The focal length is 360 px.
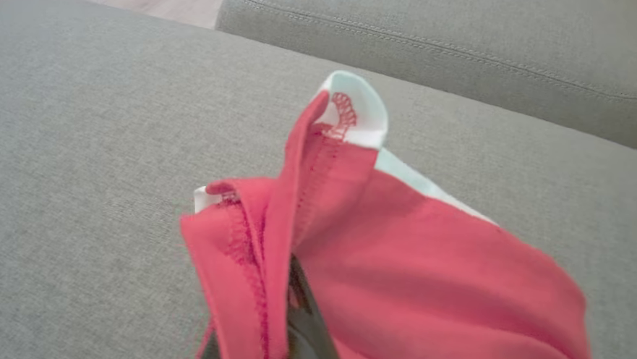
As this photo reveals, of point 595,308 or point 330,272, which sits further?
point 595,308

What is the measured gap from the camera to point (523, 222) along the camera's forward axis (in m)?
0.20

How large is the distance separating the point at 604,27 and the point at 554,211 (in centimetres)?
32.8

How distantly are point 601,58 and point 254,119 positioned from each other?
38.0cm

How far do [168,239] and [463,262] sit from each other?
14.2 centimetres

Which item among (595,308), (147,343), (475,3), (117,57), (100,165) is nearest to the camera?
(147,343)

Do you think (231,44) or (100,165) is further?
(231,44)

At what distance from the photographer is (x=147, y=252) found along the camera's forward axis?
173mm

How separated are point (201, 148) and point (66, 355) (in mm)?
138

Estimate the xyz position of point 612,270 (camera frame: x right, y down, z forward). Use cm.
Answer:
(14.5, 4.6, 19.0)

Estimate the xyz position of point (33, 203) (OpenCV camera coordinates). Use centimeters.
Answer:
(-16.9, 1.3, 18.9)

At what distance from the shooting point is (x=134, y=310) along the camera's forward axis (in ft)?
0.50

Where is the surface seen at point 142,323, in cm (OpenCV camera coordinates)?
(-8.2, 6.7, 15.0)

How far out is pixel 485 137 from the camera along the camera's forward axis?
0.835ft

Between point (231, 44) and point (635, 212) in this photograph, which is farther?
point (231, 44)

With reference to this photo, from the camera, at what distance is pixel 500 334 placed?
0.14m

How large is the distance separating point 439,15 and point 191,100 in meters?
0.31

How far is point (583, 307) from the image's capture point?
0.17m

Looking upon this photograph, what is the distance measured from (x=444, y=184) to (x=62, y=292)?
0.21 m

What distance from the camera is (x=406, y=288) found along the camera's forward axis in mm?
152

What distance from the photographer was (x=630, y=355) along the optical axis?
161 millimetres

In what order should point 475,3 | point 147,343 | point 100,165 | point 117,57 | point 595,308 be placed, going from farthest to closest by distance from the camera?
point 475,3, point 117,57, point 100,165, point 595,308, point 147,343

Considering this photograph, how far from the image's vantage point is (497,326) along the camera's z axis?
15.0 cm
